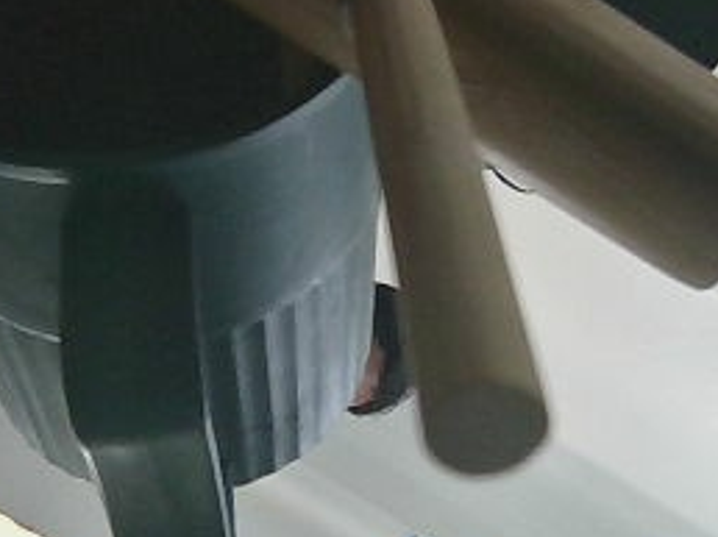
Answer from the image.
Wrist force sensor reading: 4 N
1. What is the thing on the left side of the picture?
It is a grey-green cup-like container with a handle.
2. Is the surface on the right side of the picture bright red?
No, it's whitish.
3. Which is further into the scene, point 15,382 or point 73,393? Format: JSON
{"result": "point 15,382"}
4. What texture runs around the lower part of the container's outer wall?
Vertical ridges
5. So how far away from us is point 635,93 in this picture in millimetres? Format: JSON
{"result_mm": 155}
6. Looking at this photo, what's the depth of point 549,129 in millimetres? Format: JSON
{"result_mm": 157}
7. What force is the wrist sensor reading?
4 N
